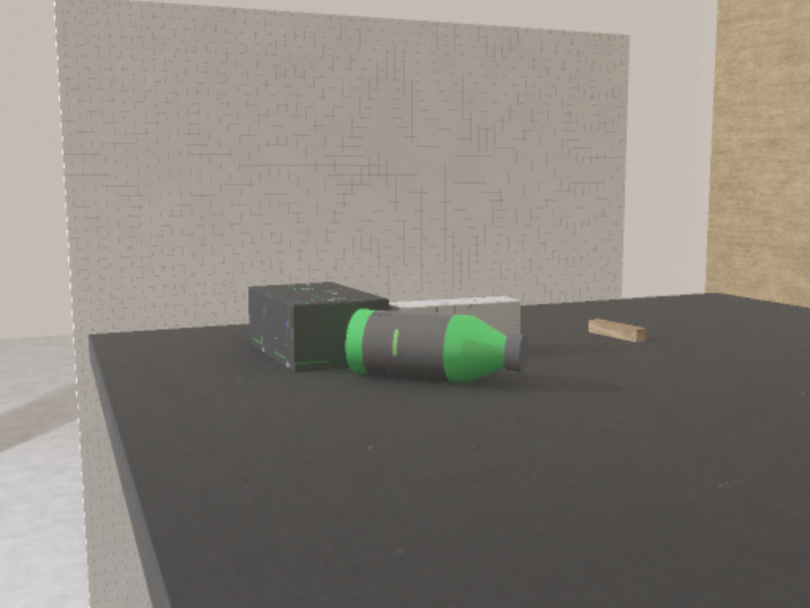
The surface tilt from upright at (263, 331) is 0 degrees.
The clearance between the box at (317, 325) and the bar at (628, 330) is 0.27 meters.
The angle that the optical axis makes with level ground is 8 degrees.
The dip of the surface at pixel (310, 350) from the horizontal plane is 90 degrees.
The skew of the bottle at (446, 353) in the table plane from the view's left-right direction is 22 degrees.
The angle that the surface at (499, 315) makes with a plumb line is 0 degrees.
